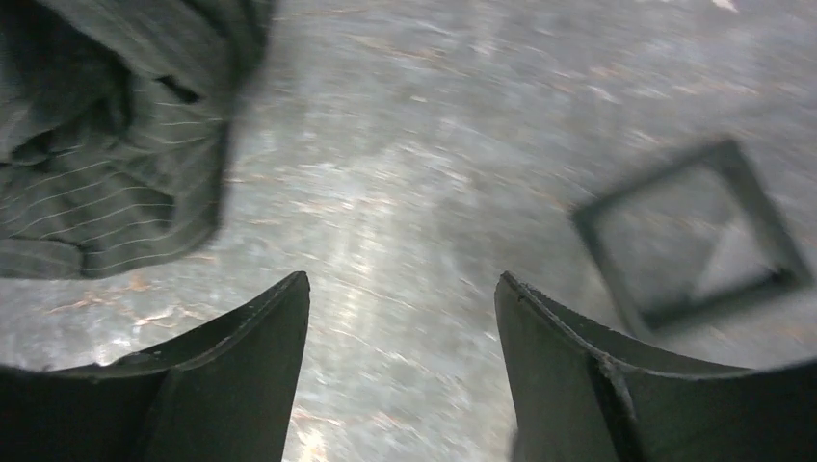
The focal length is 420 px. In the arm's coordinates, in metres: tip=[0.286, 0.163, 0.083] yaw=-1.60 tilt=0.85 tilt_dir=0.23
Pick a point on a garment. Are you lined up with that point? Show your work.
Garment: at (131, 124)
Where the gripper would land if lowered straight down: (441, 254)
Gap right in the image ≈ -0.183 m
Gap up in the image ≈ 0.073 m
Image right, in the arm's axes = (cos(yaw), sin(yaw)) = (cos(-1.60), sin(-1.60)) = (-0.029, -1.000)
Image up, in the arm's axes = (-sin(yaw), cos(yaw)) = (1.000, -0.029)
Move = gap right * image right + gap up * image up = -0.183 * (-0.029, -1.000) + 0.073 * (1.000, -0.029) = (0.078, 0.181) m
Target = tip + move = (0.286, 0.163) + (0.078, 0.181) = (0.364, 0.344) m
Length of the move = sqrt(0.078^2 + 0.181^2) = 0.197 m
Lined up (within 0.02 m)? 0.197 >= 0.02, so no
